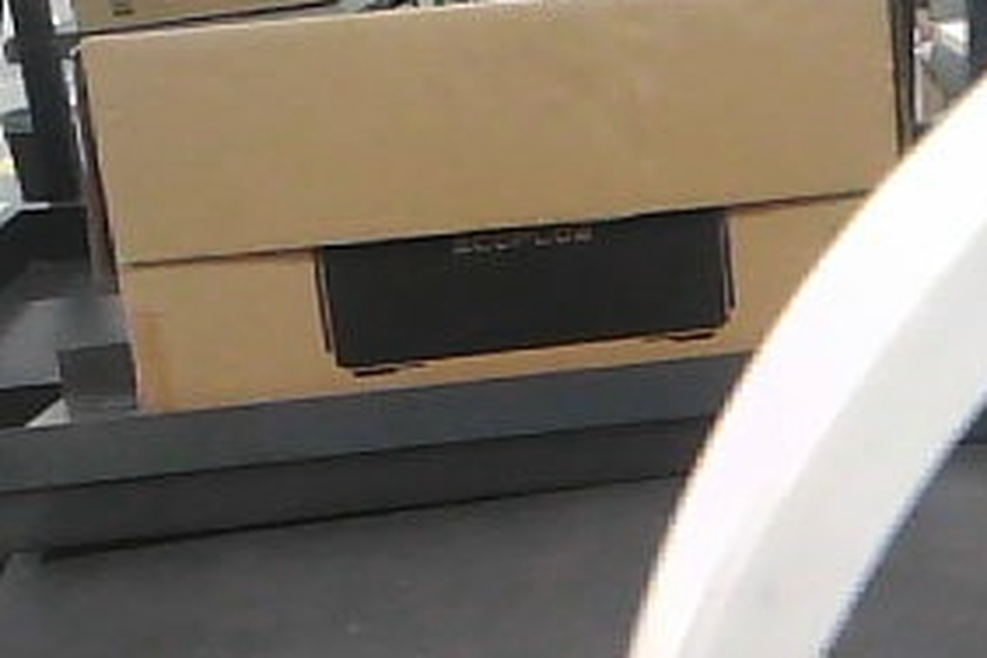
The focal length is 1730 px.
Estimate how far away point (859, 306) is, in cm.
8.7
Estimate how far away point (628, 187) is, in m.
0.989
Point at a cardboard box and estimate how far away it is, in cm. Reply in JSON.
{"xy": [407, 197], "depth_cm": 97.5}
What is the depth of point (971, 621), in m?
0.860
